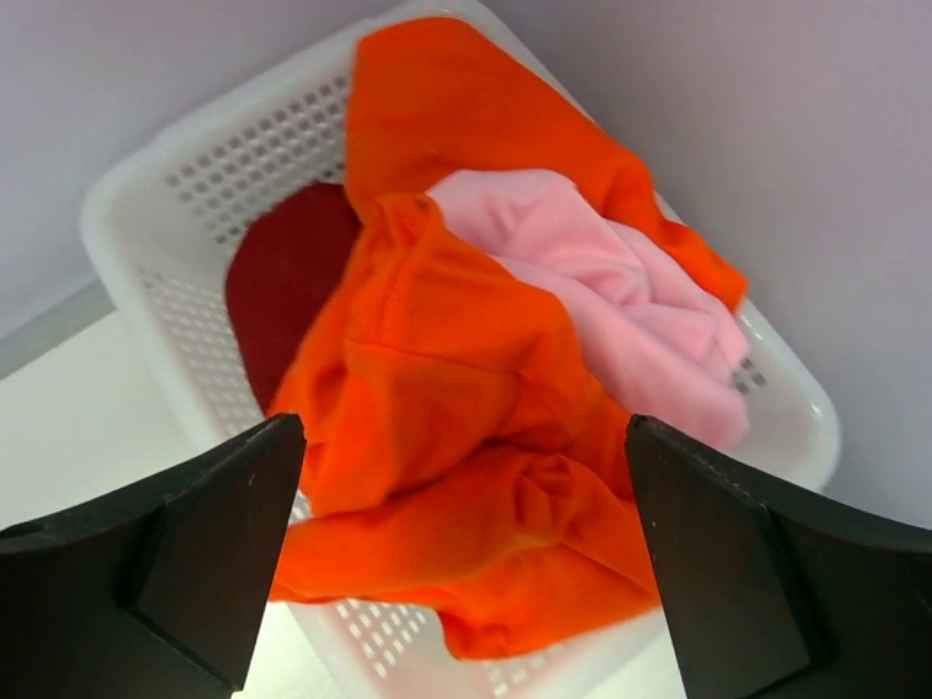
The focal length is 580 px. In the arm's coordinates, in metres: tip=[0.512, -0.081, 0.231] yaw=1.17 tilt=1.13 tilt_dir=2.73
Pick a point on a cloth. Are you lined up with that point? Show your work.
Cloth: at (661, 342)
Spot straight below the gripper: (461, 449)
Offset right in the picture ~ 0.082 m
Offset up in the picture ~ 0.045 m
Picture right, in the arm's axes = (cos(yaw), sin(yaw)) = (cos(1.17), sin(1.17)) = (0.390, 0.921)
Picture up, in the arm's axes = (-sin(yaw), cos(yaw)) = (-0.921, 0.390)
Move = offset right * picture right + offset up * picture up = 0.082 * (0.390, 0.921) + 0.045 * (-0.921, 0.390) = (-0.009, 0.093) m
Target = tip + move = (0.512, -0.081) + (-0.009, 0.093) = (0.503, 0.012) m
Distance to move = sqrt((-0.009)**2 + 0.093**2) = 0.093 m
Lined up (within 0.02 m)? 0.093 >= 0.02, so no
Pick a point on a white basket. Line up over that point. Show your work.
White basket: at (166, 219)
Spot straight below the gripper: (461, 449)
Offset right in the picture ~ -0.171 m
Offset up in the picture ~ 0.142 m
Picture right, in the arm's axes = (cos(yaw), sin(yaw)) = (cos(1.17), sin(1.17)) = (0.390, 0.921)
Picture up, in the arm's axes = (-sin(yaw), cos(yaw)) = (-0.921, 0.390)
Move = offset right * picture right + offset up * picture up = -0.171 * (0.390, 0.921) + 0.142 * (-0.921, 0.390) = (-0.197, -0.102) m
Target = tip + move = (0.512, -0.081) + (-0.197, -0.102) = (0.315, -0.183) m
Distance to move = sqrt((-0.197)**2 + (-0.102)**2) = 0.222 m
Lined up already (within 0.02 m)? 0.222 >= 0.02, so no
